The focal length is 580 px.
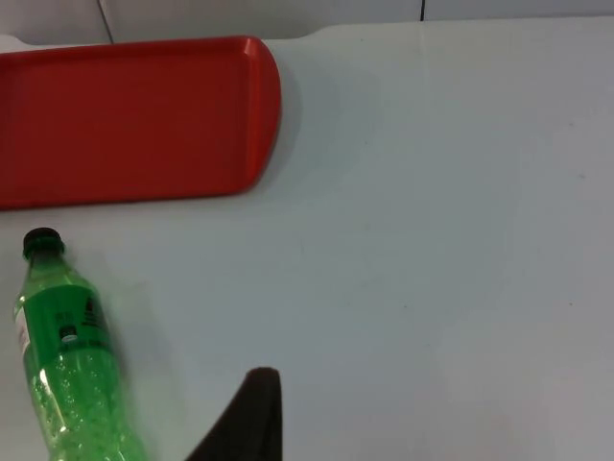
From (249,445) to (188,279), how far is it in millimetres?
418

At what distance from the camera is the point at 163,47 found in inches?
27.72

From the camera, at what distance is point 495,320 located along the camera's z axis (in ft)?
1.475

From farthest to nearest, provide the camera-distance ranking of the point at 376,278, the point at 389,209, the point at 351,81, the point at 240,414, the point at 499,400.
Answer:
the point at 351,81 → the point at 389,209 → the point at 376,278 → the point at 499,400 → the point at 240,414

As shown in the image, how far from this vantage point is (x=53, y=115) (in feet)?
2.110

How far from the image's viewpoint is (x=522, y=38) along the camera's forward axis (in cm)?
68.9

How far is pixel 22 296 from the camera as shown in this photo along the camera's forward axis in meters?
0.430

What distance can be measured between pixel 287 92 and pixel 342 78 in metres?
0.066

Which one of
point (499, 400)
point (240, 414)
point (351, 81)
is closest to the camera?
point (240, 414)

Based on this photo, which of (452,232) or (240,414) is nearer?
(240,414)

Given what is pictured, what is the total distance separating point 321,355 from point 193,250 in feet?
0.507

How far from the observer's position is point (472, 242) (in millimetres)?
499

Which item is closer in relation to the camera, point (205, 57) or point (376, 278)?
point (376, 278)

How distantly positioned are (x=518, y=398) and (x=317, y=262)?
0.612 ft

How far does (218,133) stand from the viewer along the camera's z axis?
2.005 ft

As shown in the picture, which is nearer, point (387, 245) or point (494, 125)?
point (387, 245)

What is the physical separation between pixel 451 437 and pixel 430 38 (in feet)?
1.600

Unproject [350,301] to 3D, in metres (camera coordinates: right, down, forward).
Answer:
(0.036, 0.043, 0.468)

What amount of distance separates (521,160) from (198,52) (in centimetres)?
39.4

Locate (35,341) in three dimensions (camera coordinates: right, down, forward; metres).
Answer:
(-0.182, 0.063, 0.396)

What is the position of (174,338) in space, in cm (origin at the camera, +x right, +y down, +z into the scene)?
(-10.3, 7.1, 45.6)

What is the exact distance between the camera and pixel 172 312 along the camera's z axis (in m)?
0.472

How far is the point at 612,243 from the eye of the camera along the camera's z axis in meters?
0.490
